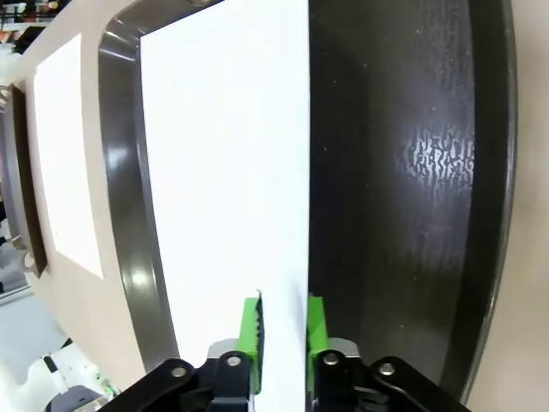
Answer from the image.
Range to the spot at pixel (236, 135)?

20.8 cm.

Range to the spot at pixel (156, 281)?

31.0 cm.

Range to the spot at pixel (434, 42)?

13.0 cm.

Range to the spot at pixel (493, 256)?

12.6 cm.

